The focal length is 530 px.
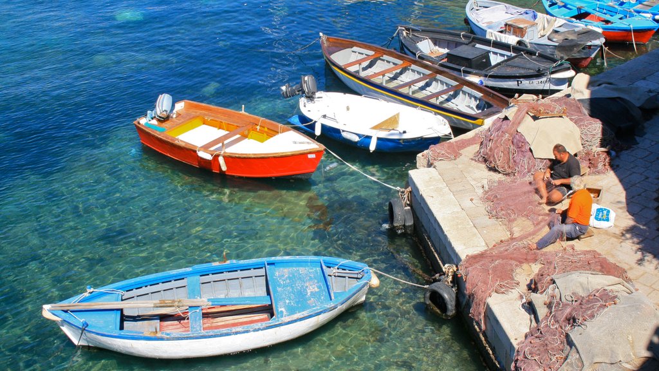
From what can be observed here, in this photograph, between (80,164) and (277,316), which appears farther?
(80,164)

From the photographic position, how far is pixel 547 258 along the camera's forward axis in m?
10.1

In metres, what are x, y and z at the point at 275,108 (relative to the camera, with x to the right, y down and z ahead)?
(-2.11, -3.02, 20.66)

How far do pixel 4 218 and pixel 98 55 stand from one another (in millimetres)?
13141

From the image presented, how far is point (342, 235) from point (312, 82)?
21.5 feet

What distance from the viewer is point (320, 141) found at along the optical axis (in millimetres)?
18000

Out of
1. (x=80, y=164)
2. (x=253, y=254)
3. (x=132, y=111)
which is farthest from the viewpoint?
(x=132, y=111)

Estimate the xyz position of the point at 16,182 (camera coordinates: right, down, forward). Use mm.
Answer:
(-9963, -92, 16719)

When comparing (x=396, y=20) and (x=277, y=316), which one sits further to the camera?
(x=396, y=20)

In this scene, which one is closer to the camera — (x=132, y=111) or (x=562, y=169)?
(x=562, y=169)

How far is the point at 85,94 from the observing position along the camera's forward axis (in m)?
22.4

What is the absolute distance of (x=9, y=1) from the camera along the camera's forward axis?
32.8m

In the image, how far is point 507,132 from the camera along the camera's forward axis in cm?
1267

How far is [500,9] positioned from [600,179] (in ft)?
51.8

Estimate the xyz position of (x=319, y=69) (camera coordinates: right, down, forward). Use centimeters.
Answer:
(-46, -533, 2411)

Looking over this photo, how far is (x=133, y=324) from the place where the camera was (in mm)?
10680

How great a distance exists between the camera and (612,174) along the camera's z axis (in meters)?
12.6

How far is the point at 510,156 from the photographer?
12555 mm

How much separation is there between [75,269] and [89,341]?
3.29m

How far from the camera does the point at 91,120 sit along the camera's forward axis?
2034 centimetres

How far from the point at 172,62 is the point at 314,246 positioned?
15315 mm

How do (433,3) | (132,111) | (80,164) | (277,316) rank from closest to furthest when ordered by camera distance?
(277,316)
(80,164)
(132,111)
(433,3)

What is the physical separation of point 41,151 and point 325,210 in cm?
1081
